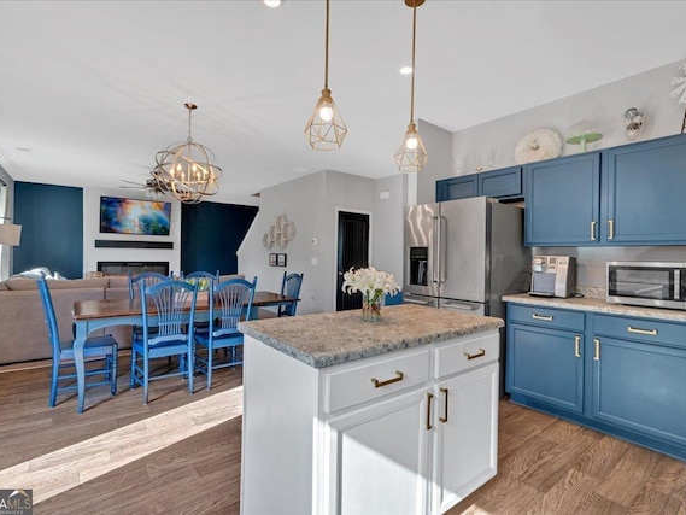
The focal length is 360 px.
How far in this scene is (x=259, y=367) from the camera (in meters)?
1.52

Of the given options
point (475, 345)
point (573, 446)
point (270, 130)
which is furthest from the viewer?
point (270, 130)

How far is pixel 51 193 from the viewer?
7.81m

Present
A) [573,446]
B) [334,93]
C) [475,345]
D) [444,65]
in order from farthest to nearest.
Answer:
[334,93] > [444,65] > [573,446] > [475,345]

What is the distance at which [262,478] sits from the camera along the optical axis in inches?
58.1

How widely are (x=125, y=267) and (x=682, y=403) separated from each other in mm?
9447

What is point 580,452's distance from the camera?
231 cm

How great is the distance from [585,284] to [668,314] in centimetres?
90

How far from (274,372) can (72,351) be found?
7.62 ft

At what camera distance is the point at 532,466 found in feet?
7.01

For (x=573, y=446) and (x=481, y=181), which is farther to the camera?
(x=481, y=181)

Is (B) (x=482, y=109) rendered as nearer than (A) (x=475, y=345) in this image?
No

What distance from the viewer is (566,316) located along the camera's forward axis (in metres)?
2.69

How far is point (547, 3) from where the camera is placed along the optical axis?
2143 millimetres

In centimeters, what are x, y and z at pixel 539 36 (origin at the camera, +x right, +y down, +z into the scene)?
(135, -152, 246)

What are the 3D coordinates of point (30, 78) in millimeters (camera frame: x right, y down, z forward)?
(-2687, -1536, 3052)

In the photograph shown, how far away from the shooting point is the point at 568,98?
332 cm

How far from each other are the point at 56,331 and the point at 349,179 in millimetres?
4747

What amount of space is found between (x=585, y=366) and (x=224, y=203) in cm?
897

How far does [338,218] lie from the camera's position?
6187 mm

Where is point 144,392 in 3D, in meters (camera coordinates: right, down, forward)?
(-1.66, 1.12, 2.96)

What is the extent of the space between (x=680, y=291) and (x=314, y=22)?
2.96 m

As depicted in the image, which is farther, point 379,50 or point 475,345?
point 379,50
